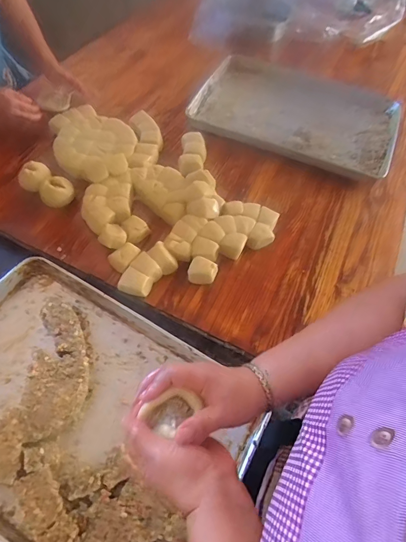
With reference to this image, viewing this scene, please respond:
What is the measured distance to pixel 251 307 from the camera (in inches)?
30.17

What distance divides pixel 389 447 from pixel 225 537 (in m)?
0.19

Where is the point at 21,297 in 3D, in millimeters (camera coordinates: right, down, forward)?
(-394, 56, 761)

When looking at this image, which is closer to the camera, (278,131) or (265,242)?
(265,242)

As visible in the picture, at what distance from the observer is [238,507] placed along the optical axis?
1.105ft

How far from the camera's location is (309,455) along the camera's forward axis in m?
0.28

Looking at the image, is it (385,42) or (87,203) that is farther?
(385,42)

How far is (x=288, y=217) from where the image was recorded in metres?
0.92

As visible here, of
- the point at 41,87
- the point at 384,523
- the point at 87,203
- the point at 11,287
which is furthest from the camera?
the point at 41,87

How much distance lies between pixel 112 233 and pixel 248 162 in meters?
0.43

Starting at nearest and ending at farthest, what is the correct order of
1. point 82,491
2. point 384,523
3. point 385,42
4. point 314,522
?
1. point 384,523
2. point 314,522
3. point 82,491
4. point 385,42

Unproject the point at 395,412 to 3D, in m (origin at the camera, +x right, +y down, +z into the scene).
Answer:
(0.127, 0.093, 0.232)

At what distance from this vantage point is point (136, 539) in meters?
0.53

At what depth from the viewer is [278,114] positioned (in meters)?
1.21

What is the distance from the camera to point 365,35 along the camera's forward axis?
159.6 centimetres

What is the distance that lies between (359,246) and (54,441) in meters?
0.79

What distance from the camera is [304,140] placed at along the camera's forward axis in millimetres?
1041

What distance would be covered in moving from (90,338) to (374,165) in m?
0.92

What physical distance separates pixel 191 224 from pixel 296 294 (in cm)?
28.6

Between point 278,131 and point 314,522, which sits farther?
point 278,131

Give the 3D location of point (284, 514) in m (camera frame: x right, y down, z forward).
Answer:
(0.063, 0.186, 0.269)

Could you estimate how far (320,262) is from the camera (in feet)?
2.82

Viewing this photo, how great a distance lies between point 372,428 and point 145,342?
0.56m
